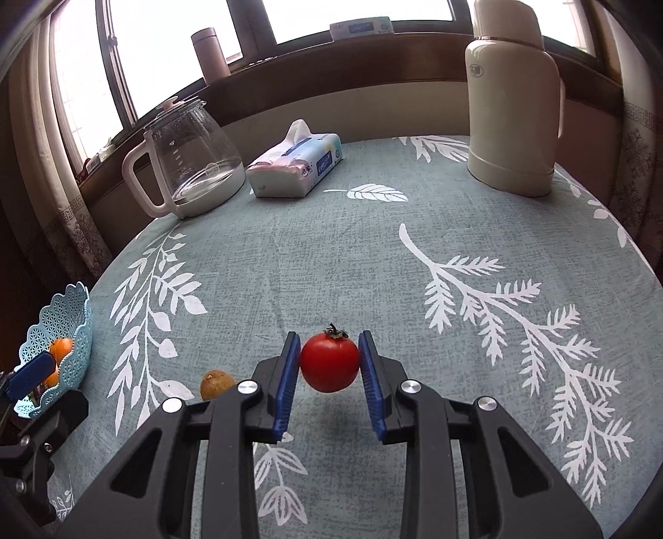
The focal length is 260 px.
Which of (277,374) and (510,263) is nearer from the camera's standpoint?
(277,374)

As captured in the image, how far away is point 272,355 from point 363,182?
237mm

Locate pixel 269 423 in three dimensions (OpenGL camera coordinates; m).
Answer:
(-0.018, -0.046, -0.067)

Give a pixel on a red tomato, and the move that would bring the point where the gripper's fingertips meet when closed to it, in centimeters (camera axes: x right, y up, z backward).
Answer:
(330, 365), offset (-0.1, -0.4, 2.2)

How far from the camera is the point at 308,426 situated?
0.409 ft

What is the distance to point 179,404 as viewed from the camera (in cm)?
6.4

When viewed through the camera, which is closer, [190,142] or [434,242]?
[434,242]

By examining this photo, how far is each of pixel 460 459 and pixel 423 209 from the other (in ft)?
0.696

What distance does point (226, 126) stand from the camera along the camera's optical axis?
0.501 meters

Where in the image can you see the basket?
(62, 309)

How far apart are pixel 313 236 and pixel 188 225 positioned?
24.5cm

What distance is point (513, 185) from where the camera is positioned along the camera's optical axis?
227 mm

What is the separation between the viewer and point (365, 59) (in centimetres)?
37.3

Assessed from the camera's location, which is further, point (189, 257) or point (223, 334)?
point (189, 257)

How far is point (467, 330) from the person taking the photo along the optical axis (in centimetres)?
13.9

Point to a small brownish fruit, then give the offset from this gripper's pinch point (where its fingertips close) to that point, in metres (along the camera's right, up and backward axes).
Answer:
(216, 384), offset (-0.069, -0.030, -0.004)

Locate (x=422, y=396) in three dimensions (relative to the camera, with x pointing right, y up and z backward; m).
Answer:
(0.030, -0.040, -0.072)

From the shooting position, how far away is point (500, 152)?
218 millimetres

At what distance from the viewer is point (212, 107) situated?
18.35 inches

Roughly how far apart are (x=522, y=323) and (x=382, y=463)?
0.399 ft
